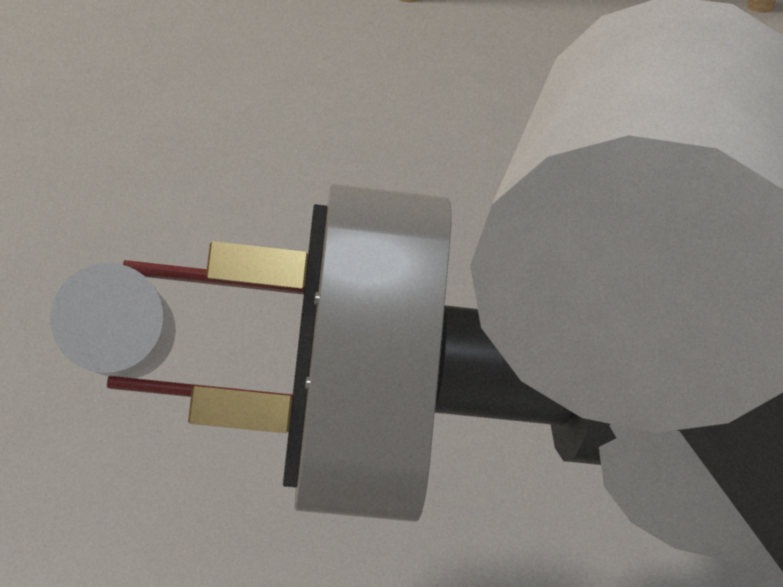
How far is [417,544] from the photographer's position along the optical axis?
53.6 centimetres

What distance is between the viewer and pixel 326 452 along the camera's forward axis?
1.357ft

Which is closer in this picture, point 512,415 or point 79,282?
point 79,282

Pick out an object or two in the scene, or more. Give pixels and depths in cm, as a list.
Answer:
- cylinder [112, 322]: 41.4 cm

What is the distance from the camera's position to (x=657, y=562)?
0.528m

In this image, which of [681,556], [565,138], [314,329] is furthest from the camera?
[681,556]

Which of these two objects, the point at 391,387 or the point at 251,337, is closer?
the point at 391,387

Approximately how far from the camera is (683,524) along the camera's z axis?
0.444 m

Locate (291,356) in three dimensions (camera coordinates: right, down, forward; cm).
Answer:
(-6.1, 3.9, 65.8)

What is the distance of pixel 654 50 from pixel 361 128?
1.995 feet

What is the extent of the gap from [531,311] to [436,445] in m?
0.295

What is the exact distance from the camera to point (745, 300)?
0.289 metres

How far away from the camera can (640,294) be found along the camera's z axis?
297 mm

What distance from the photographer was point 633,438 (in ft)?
1.399

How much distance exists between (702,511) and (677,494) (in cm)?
1.3

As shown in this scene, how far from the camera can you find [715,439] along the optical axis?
1.121 ft

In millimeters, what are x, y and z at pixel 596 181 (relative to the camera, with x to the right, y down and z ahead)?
(54, -30, 282)

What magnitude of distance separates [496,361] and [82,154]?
0.546 meters
